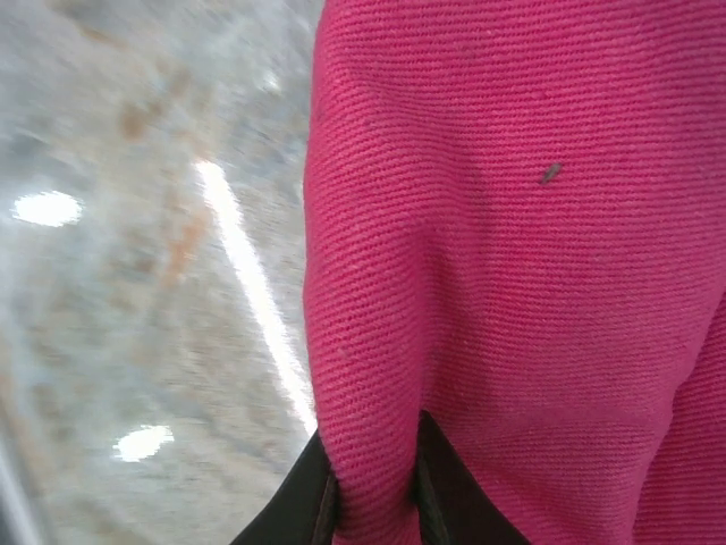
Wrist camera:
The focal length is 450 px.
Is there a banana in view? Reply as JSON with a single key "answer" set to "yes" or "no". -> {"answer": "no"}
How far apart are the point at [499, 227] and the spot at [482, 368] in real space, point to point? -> Just about 3.2 cm.
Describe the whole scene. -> A close-up shows a bright pink ribbed fabric with a small dark mark, bunched along one edge where black gripper fingers meet it. To the left is a shiny, mottled grey-green and brown stone-like surface, out of focus and reflecting bright lights.
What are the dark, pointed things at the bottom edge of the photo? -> The gripper's fingers
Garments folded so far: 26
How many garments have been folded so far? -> So far, 26 garments have been folded.
